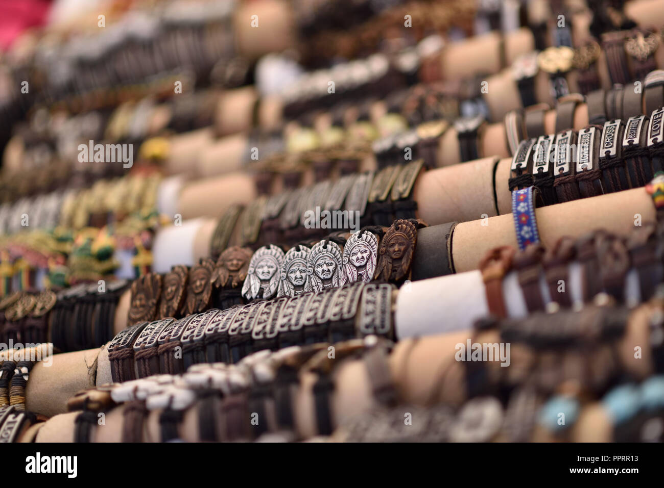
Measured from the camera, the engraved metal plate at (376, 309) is 25.5 inches away.
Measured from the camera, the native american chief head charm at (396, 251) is 27.1 inches away.
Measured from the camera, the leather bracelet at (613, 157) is 26.6 inches away.
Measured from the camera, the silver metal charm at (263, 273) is 28.7 inches away.
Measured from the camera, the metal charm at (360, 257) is 27.4 inches away.
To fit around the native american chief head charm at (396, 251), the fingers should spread 0.9 inches.
